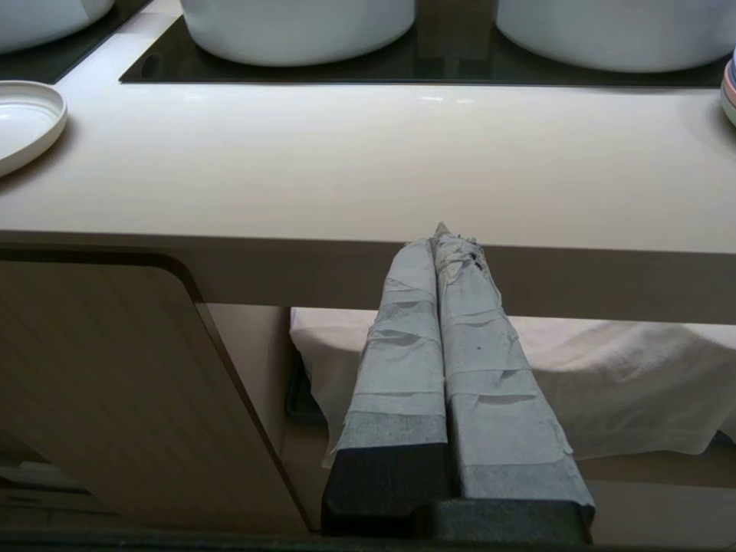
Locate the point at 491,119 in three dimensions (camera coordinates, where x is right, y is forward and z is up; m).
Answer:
(0.130, 0.510, 0.165)

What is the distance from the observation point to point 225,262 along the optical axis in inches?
16.80

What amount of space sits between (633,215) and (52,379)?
2.226 ft

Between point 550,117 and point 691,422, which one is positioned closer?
point 550,117

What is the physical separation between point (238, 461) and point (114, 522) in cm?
57.5

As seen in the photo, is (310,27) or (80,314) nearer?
(80,314)

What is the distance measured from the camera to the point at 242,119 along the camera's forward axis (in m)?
0.536

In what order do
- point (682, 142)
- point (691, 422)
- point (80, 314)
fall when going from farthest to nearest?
point (691, 422) → point (80, 314) → point (682, 142)

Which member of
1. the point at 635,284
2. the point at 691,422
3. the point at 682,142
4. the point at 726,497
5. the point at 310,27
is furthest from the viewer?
the point at 726,497

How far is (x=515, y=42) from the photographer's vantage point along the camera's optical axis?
0.612 m

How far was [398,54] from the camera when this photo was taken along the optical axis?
0.631 metres

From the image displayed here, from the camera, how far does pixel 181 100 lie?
0.573 m

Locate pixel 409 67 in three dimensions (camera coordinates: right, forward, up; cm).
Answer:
(5.1, 60.2, 25.6)

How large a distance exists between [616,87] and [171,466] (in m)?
0.845

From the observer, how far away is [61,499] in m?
1.096

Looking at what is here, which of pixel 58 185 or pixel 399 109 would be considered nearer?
pixel 58 185

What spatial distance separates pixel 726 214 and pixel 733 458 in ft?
1.849

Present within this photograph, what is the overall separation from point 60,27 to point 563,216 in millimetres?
724

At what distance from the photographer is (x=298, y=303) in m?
0.453

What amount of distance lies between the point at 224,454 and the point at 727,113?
2.524 ft

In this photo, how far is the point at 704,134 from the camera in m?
0.469

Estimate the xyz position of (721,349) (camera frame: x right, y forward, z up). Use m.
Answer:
(0.458, 0.605, -0.095)

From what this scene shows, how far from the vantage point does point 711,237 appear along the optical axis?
36.7 centimetres
